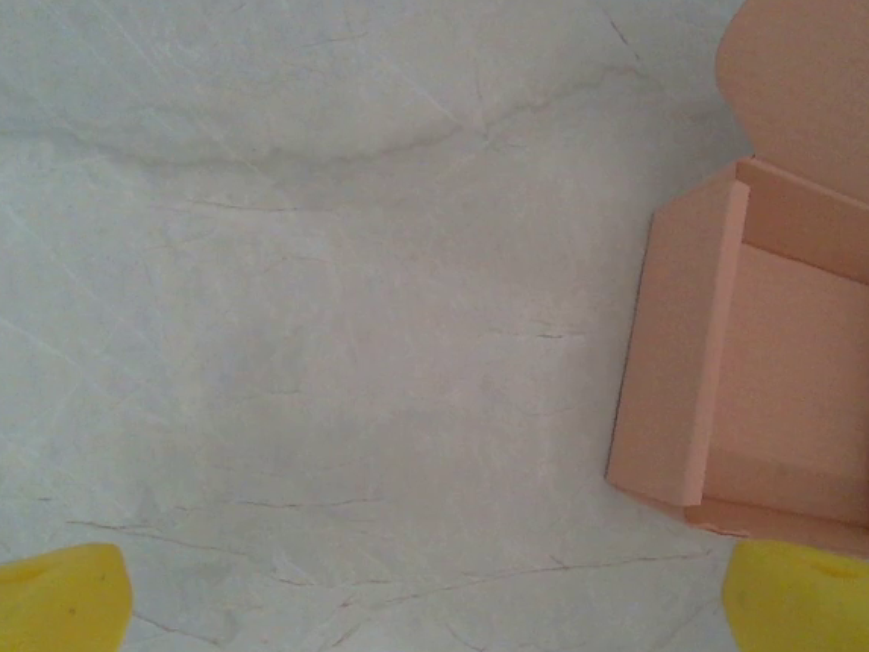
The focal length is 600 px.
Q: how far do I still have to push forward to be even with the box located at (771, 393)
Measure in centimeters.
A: 12.9 centimeters
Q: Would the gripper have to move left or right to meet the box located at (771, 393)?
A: Right
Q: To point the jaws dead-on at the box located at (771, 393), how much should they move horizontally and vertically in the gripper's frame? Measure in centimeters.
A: Right by 13.5 centimeters / down by 4.3 centimeters
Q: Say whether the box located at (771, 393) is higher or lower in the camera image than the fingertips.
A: Higher
